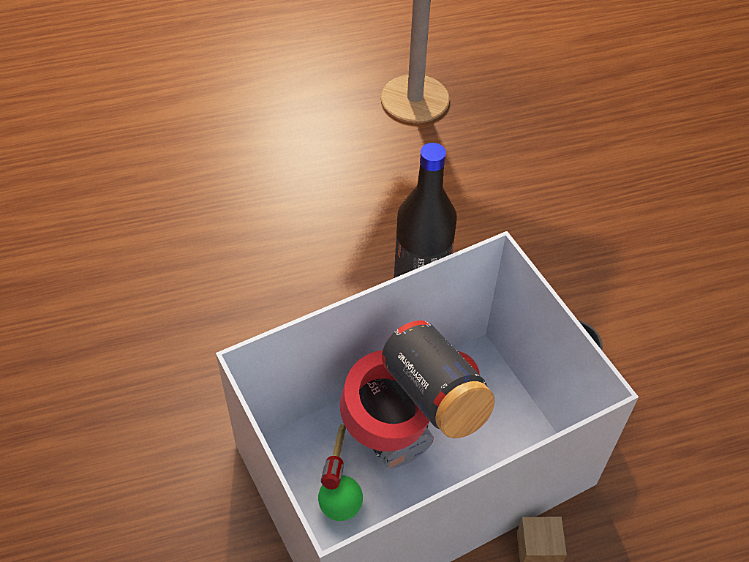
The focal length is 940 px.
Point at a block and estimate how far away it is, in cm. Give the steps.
Position in the image: (541, 539)
Opposite edges: (518, 539), (564, 539)
Size in the image = 564 − 518 = 46 px
Real size ≈ 5.3 cm
Depth = focal length × real size ÷ size in the image = 940 × 5.3 ÷ 46 = 108.3 cm
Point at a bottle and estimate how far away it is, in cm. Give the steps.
Position in the image: (426, 216)
Opposite edges: (399, 209), (456, 213)
Size in the image = √((456 − 399)² + (213 − 209)²) = 57 px
Real size ≈ 7.2 cm
Depth = focal length × real size ÷ size in the image = 940 × 7.2 ÷ 57 = 118.7 cm
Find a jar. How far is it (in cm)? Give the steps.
Position in the image: (438, 379)
Opposite edges: (393, 333), (481, 426)
Size in the image = √((481 − 393)² + (426 − 333)²) = 128 px
Real size ≈ 14.4 cm
Depth = focal length × real size ÷ size in the image = 940 × 14.4 ÷ 128 = 105.8 cm
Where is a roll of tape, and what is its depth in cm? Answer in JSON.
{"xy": [367, 424], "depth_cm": 108.7}
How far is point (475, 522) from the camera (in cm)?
105.9
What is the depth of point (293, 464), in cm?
119.5
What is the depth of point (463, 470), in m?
1.194
